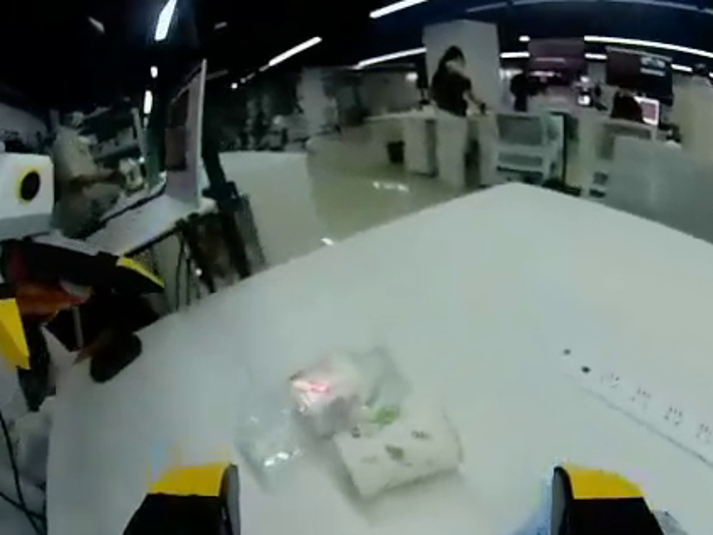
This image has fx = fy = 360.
Operator: How much farther than the spot at pixel (561, 231) is the spot at pixel (546, 136) from the camera?
Robot: 68.0 in
Operator: How far off is the spot at pixel (314, 393) from whoever took this picture?
Robot: 11.2 in
Operator: Figure out the depth difference between the spot at pixel (478, 161) and the closer spot at pixel (654, 419)
Robot: 124.2 in
Operator: Farther one, the spot at pixel (364, 307) or the spot at pixel (466, 99)?
Robot: the spot at pixel (466, 99)
